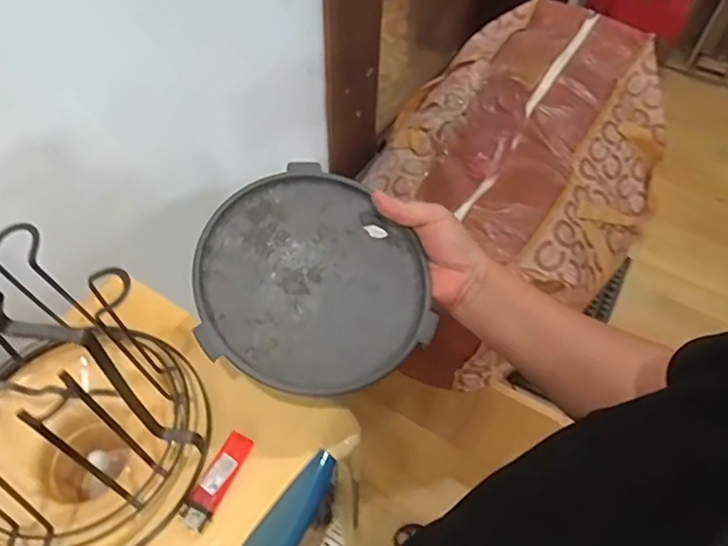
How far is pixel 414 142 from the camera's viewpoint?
1.004 meters

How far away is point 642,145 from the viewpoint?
1111 mm

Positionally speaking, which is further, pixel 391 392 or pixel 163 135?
pixel 391 392

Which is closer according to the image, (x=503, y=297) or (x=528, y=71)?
(x=503, y=297)

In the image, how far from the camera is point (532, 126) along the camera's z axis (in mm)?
1019

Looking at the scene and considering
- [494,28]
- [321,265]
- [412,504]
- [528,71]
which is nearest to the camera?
[321,265]

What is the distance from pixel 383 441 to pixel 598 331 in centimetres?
103.6

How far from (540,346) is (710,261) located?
5.391 feet

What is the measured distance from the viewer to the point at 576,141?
3.424ft

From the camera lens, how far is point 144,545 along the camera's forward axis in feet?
1.305

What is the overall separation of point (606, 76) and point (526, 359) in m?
0.934

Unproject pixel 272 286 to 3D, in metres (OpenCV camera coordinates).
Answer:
(-0.072, 0.010, 0.430)

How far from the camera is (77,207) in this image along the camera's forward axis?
544 mm

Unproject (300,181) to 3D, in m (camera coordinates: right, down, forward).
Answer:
(-0.055, -0.078, 0.467)

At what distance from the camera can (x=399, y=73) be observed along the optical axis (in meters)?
2.052

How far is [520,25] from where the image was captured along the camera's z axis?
1.207m

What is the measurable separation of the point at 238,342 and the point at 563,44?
38.19 inches

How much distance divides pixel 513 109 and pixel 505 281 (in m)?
0.623

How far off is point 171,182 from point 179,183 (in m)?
0.010

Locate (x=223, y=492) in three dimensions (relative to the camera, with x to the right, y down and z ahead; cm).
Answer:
(-10.7, 16.7, 41.4)

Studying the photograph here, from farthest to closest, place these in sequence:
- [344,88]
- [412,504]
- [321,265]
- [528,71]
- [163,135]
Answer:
[412,504], [528,71], [344,88], [163,135], [321,265]

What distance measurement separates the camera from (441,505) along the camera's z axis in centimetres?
134.1
